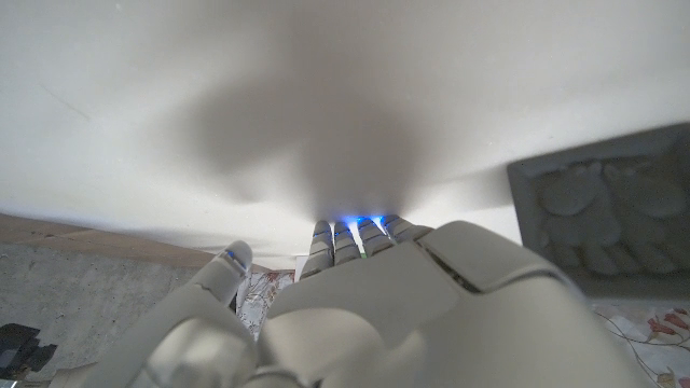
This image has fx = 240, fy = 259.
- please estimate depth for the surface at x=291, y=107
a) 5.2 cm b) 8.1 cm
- b) 8.1 cm
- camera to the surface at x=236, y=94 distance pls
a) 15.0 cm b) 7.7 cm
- b) 7.7 cm
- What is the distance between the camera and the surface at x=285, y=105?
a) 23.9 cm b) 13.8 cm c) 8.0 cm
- c) 8.0 cm
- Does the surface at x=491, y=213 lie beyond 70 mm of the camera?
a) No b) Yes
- b) Yes
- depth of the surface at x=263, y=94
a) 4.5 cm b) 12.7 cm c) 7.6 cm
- c) 7.6 cm
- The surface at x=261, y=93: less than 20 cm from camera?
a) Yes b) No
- a) Yes
